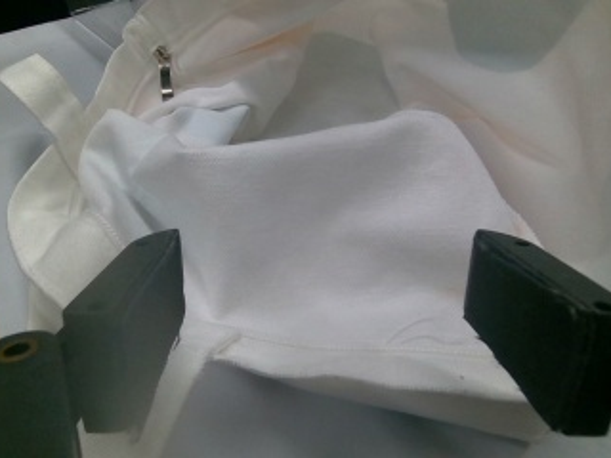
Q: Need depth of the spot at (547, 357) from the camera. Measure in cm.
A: 7.2 cm.
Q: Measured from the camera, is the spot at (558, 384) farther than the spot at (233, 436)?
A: No.
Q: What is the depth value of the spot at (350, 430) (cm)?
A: 16.6 cm.
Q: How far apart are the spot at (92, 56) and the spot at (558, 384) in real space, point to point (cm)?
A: 46.7 cm.
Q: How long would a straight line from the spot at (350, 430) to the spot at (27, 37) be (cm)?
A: 52.5 cm.
